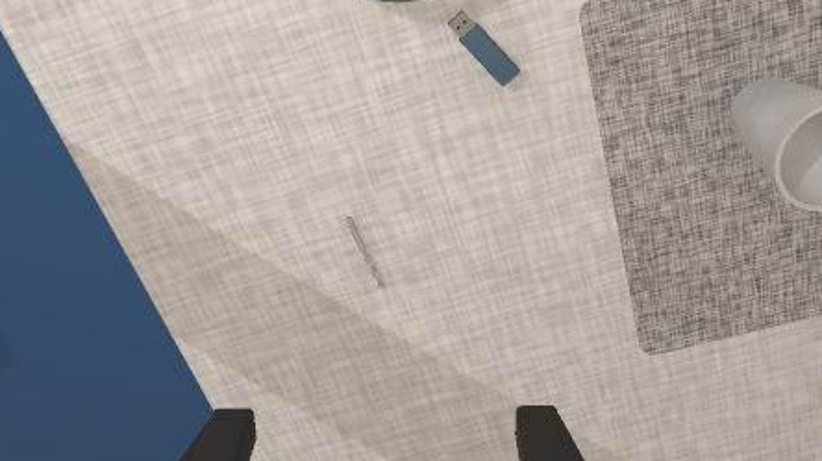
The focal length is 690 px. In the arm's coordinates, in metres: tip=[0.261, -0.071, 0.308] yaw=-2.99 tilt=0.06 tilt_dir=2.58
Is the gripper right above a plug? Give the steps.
Plug: pixel (484, 49)
Where the gripper would land: (393, 51)
Offset right in the image ~ 0.055 m
Offset up in the image ~ 0.003 m
Image right, in the arm's axes = (cos(yaw), sin(yaw)) = (cos(-2.99), sin(-2.99)) = (-0.989, -0.151)
Image up, in the arm's axes = (-sin(yaw), cos(yaw)) = (0.151, -0.989)
Move = offset right * image right + offset up * image up = 0.055 * (-0.989, -0.151) + 0.003 * (0.151, -0.989) = (-0.054, -0.011) m
Goal = tip + move = (0.261, -0.071) + (-0.054, -0.011) = (0.207, -0.082) m
Distance to move = sqrt((-0.054)**2 + (-0.011)**2) = 0.055 m
Lined up (within 0.02 m)? 0.055 >= 0.02, so no
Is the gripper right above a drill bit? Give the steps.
Drill bit: pixel (363, 250)
Where the gripper would land: (393, 51)
Offset right in the image ~ -0.024 m
Offset up in the image ~ -0.136 m
Image right, in the arm's axes = (cos(yaw), sin(yaw)) = (cos(-2.99), sin(-2.99)) = (-0.989, -0.151)
Image up, in the arm's axes = (-sin(yaw), cos(yaw)) = (0.151, -0.989)
Move = offset right * image right + offset up * image up = -0.024 * (-0.989, -0.151) + (-0.136) * (0.151, -0.989) = (0.003, 0.138) m
Goal = tip + move = (0.261, -0.071) + (0.003, 0.138) = (0.264, 0.067) m
Distance to move = sqrt(0.003**2 + 0.138**2) = 0.138 m
Lined up (within 0.02 m)? 0.138 >= 0.02, so no
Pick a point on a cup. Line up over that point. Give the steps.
Cup: pixel (819, 149)
Where the gripper would land: (393, 51)
Offset right in the image ~ 0.257 m
Offset up in the image ~ -0.058 m
Image right, in the arm's axes = (cos(yaw), sin(yaw)) = (cos(-2.99), sin(-2.99)) = (-0.989, -0.151)
Image up, in the arm's axes = (-sin(yaw), cos(yaw)) = (0.151, -0.989)
Move = offset right * image right + offset up * image up = 0.257 * (-0.989, -0.151) + (-0.058) * (0.151, -0.989) = (-0.263, 0.019) m
Goal = tip + move = (0.261, -0.071) + (-0.263, 0.019) = (-0.002, -0.052) m
Distance to move = sqrt((-0.263)**2 + 0.019**2) = 0.264 m
Lined up before moving (within 0.02 m)? 0.264 >= 0.02, so no
